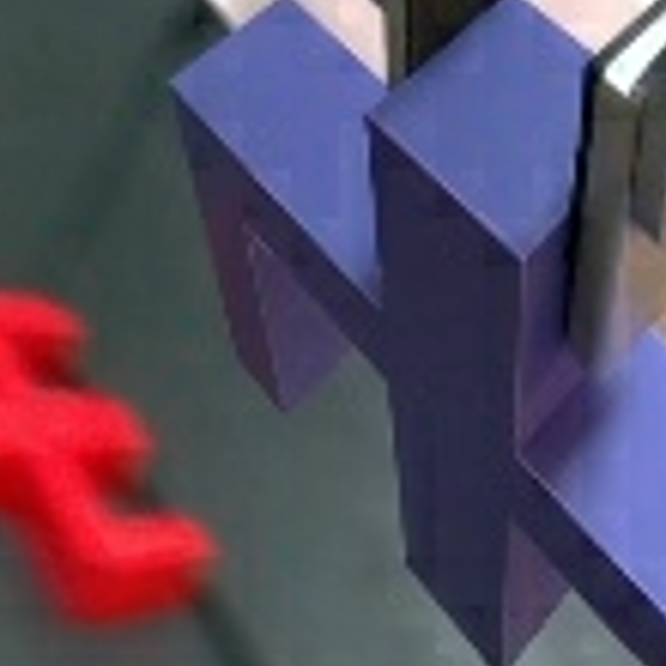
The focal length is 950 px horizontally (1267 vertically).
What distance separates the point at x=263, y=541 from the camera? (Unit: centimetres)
53.2 centimetres
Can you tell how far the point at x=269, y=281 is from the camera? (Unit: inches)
8.3 inches
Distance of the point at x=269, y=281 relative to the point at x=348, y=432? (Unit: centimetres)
34.9 centimetres
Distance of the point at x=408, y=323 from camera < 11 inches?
yep
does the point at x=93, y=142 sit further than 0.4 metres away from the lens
yep
